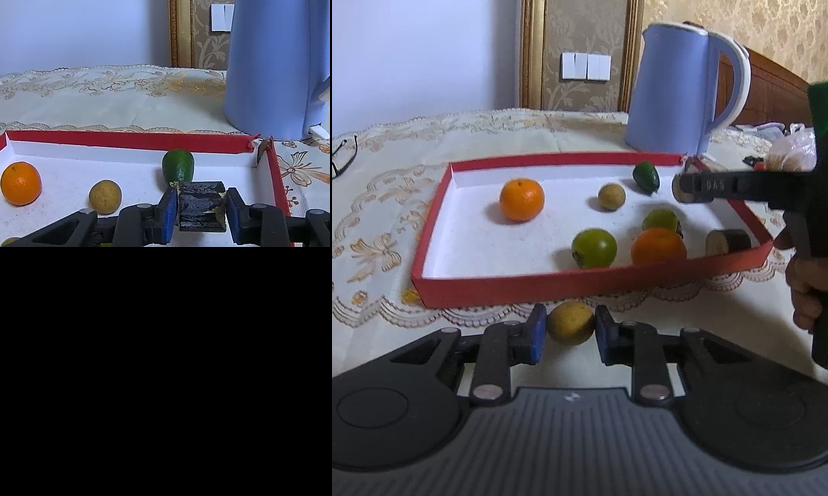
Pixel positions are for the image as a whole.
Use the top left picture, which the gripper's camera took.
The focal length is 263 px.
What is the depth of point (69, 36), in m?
0.855
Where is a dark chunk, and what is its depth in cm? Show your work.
Location: (202, 207)
Endpoints: (200, 181), (201, 232)
Size in pixels = √((201 − 200)² + (232 − 181)²) = 51 px
Physical size ≈ 2.6 cm
Depth = focal length × physical size ÷ size in pixels = 263 × 2.6 ÷ 51 = 13.4 cm
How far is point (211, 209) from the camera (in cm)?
12.6
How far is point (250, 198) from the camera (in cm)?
22.8
